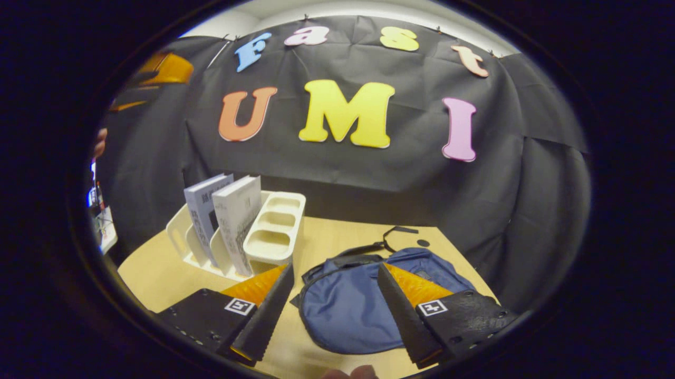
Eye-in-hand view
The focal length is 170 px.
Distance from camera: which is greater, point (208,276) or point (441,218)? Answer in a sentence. I think point (441,218).
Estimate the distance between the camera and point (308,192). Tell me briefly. 0.732 meters from the camera.
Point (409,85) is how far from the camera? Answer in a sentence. I'd estimate 0.486 meters.
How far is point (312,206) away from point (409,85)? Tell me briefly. Close to 0.730 meters.
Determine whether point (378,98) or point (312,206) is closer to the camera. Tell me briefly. Point (378,98), I think.
